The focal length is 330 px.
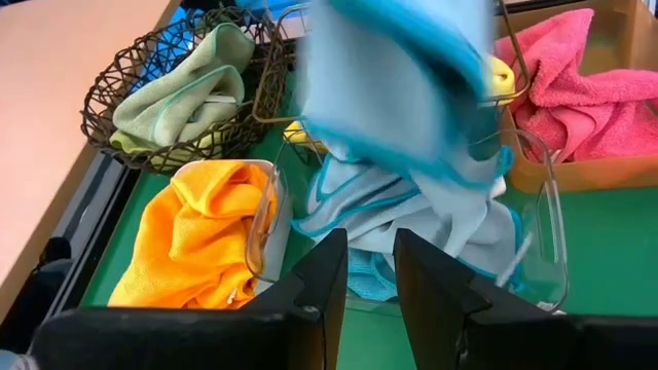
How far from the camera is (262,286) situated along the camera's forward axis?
33.7cm

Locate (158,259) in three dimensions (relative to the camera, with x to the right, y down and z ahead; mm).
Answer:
(-157, 64, 299)

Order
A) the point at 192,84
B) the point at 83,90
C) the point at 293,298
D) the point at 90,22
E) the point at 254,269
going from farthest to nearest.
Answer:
the point at 90,22 > the point at 83,90 > the point at 192,84 > the point at 254,269 > the point at 293,298

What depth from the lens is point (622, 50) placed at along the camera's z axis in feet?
1.382

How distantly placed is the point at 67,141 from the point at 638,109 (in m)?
0.845

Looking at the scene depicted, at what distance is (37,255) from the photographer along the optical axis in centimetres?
48.9

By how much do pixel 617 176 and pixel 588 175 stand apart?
0.030 meters

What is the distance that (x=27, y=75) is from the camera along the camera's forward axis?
78.6cm

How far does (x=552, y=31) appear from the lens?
371 millimetres

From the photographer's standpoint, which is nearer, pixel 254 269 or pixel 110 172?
pixel 254 269

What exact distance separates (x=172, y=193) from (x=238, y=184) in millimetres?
77

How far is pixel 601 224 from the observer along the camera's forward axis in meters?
0.347

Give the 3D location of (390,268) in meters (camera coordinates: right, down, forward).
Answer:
(0.054, 0.075, 0.312)

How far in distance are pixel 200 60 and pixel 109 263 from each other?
310 millimetres

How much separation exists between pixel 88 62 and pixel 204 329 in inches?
37.19

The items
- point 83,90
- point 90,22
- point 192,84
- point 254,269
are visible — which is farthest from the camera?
point 90,22

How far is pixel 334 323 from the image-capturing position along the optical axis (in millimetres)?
74

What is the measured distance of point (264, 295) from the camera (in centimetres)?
6.5

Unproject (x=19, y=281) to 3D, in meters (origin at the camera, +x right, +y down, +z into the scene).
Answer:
(-0.444, 0.131, 0.467)

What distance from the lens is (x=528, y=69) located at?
0.348m

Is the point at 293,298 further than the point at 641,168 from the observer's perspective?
No

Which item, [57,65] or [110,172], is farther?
[57,65]

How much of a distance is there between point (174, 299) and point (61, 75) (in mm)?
745
